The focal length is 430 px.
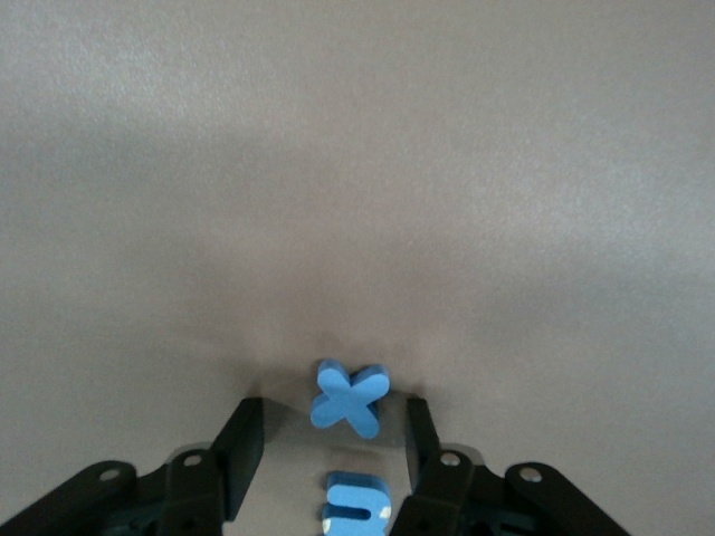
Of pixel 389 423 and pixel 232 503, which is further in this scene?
pixel 389 423

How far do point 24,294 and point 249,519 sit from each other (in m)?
0.112

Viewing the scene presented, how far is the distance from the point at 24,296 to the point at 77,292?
0.018 metres

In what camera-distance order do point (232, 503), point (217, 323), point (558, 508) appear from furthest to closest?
point (217, 323) → point (232, 503) → point (558, 508)

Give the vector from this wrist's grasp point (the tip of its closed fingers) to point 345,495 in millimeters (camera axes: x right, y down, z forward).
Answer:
(5, 16, -13)

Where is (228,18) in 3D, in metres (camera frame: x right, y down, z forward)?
(-0.040, -0.076, 0.128)

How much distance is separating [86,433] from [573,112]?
0.197 m

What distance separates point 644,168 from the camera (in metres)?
0.138

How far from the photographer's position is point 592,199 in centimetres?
14.0

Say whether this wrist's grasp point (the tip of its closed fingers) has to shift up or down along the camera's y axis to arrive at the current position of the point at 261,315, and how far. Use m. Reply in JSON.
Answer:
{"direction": "up", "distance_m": 0.048}

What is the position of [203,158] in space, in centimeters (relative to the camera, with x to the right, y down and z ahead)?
(-4.9, -3.6, 13.6)

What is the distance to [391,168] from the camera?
0.137m

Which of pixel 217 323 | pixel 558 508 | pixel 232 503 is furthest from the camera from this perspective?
pixel 217 323

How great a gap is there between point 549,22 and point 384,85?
0.053 metres

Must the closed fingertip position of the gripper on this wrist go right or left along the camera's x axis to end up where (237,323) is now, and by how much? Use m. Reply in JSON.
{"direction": "left", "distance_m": 0.031}

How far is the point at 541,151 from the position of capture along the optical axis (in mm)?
136

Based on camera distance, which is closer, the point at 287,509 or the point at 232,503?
the point at 232,503

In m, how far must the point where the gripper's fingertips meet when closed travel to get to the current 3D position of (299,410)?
0.021

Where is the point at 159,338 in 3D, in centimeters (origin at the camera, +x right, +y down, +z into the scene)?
(-6.9, 2.3, 14.7)

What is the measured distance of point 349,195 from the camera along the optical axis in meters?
0.138

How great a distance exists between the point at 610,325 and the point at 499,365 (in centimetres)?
4.0

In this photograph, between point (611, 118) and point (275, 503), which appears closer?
point (611, 118)

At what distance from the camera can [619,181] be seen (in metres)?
0.139

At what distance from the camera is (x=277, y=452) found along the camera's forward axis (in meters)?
0.155

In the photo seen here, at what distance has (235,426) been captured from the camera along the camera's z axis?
13.5cm

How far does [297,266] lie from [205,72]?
0.066m

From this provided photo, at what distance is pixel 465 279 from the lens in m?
0.144
